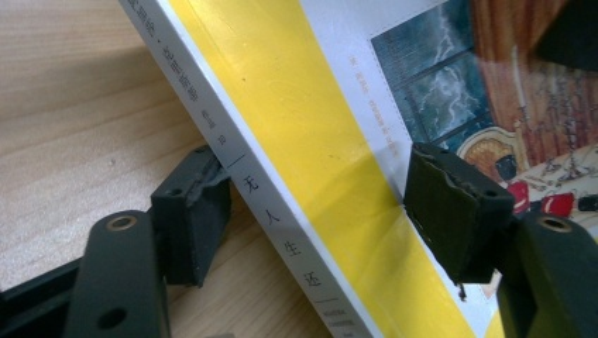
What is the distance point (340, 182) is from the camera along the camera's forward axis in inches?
3.47

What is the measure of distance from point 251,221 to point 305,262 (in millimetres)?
41

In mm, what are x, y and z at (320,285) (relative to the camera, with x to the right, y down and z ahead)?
(6, 30, 80)

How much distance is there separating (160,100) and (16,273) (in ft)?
0.235

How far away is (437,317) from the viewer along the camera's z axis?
0.314ft

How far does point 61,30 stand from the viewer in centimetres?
11.5

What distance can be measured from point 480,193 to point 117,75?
0.419ft

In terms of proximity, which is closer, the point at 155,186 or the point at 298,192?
the point at 298,192

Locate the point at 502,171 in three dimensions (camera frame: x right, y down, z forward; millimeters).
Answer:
(87, 1, 130)

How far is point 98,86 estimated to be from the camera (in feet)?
0.367

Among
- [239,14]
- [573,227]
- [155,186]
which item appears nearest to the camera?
[573,227]

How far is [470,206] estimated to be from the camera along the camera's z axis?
6.7 centimetres

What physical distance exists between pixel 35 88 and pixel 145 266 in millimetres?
88

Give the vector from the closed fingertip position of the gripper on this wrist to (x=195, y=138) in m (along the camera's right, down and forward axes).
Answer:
(-0.051, -0.014, 0.009)

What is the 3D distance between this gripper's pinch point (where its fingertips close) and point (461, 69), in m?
0.070

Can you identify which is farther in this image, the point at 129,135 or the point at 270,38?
the point at 129,135

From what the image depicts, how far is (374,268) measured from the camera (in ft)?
0.289

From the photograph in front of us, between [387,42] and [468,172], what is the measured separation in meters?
0.053

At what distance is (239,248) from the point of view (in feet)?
0.358

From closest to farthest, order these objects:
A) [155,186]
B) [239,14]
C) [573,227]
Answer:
[573,227], [239,14], [155,186]

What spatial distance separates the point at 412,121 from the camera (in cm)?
10.7

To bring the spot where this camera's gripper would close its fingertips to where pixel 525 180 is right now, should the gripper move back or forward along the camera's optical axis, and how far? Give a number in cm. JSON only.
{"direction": "forward", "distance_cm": 2.0}

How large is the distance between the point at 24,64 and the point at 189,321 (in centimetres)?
10.2

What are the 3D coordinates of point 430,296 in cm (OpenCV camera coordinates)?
(4.2, 4.0, 9.6)

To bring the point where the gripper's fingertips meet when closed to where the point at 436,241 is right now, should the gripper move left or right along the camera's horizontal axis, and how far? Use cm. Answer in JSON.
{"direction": "right", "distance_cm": 2.7}

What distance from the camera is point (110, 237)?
62mm

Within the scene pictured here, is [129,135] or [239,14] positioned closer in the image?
[239,14]
